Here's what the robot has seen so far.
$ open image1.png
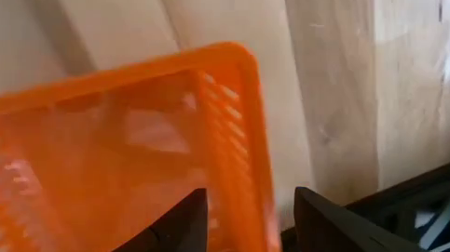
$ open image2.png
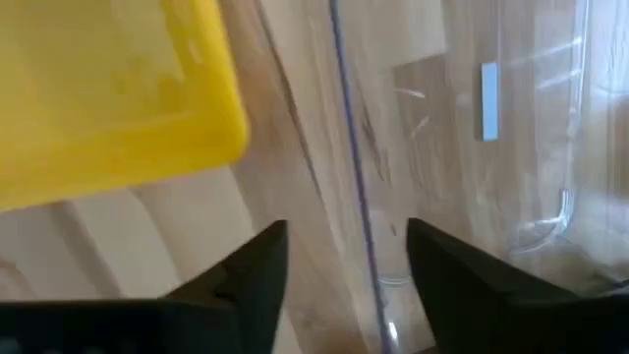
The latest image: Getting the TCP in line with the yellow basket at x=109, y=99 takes 11.9 cm to the left and 3.7 cm up.
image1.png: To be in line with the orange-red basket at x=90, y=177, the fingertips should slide 7.6 cm to the left.
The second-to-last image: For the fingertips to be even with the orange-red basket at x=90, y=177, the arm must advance 3.8 cm.
